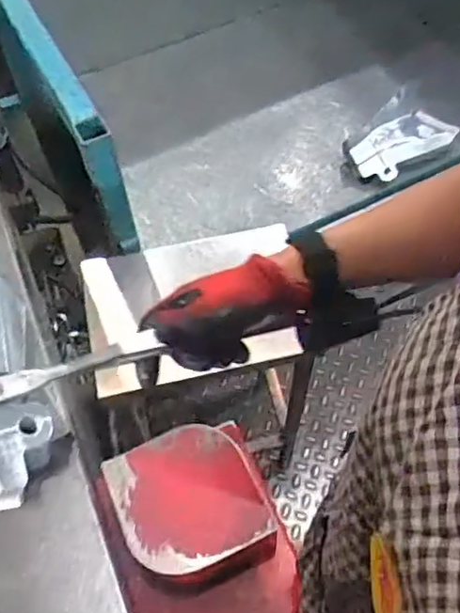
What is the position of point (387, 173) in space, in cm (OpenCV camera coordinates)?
(32.1, -27.2, 125.9)

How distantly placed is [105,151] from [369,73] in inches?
38.76

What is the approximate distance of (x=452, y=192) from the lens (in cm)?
46.0

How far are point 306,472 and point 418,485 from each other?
114.3 centimetres

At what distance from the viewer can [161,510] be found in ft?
1.789

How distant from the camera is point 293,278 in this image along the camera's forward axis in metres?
0.490

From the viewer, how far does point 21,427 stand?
0.537 meters

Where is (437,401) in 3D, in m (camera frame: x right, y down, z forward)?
(0.092, 0.042, 0.277)

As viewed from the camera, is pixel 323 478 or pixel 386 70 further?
pixel 386 70

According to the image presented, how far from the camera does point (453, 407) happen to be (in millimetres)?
272

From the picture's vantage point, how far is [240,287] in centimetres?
49.9

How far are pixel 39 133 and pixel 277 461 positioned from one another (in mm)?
951

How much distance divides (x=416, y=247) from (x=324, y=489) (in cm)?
97.8

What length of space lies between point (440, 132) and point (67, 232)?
2.529 ft

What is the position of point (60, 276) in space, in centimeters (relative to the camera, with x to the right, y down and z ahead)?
(-27.7, -4.9, 103.1)

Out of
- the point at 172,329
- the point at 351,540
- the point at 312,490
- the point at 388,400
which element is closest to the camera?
the point at 388,400

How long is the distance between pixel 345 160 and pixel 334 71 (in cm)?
123.9

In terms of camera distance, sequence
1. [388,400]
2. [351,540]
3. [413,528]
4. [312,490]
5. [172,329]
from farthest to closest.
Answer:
[312,490], [172,329], [351,540], [388,400], [413,528]

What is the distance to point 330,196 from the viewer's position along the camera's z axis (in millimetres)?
1273

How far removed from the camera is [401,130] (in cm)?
127.3

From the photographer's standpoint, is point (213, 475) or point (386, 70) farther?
point (386, 70)

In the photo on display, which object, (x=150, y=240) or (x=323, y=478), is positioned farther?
(x=323, y=478)

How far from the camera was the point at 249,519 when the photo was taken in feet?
1.788
